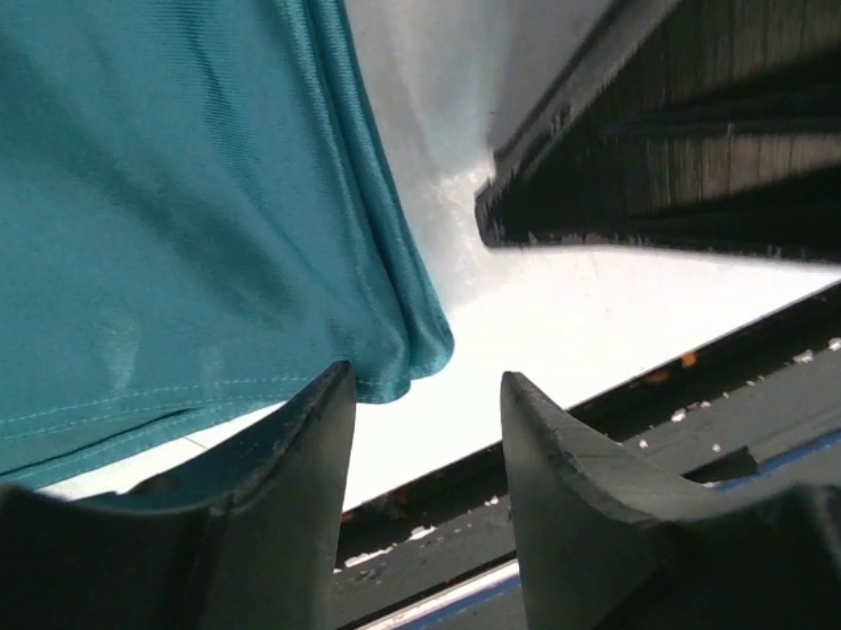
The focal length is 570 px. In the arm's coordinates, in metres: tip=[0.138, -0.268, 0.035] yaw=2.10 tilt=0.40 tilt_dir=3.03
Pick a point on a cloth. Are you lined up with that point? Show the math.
Cloth: pixel (142, 248)
Spot straight below the gripper: (406, 339)
Offset right in the picture ~ -0.064 m
Offset up in the picture ~ 0.036 m
Picture right, in the arm's axes = (cos(yaw), sin(yaw)) = (cos(2.10), sin(2.10)) = (-0.505, 0.863)
Picture up, in the arm's axes = (-sin(yaw), cos(yaw)) = (-0.863, -0.505)
Move = offset right * picture right + offset up * picture up = -0.064 * (-0.505, 0.863) + 0.036 * (-0.863, -0.505) = (0.001, -0.073) m
Goal = tip + move = (0.138, -0.268) + (0.001, -0.073) = (0.139, -0.341) m
Distance to move = sqrt(0.001**2 + (-0.073)**2) = 0.073 m
Lined up (within 0.02 m)? 0.073 >= 0.02, so no
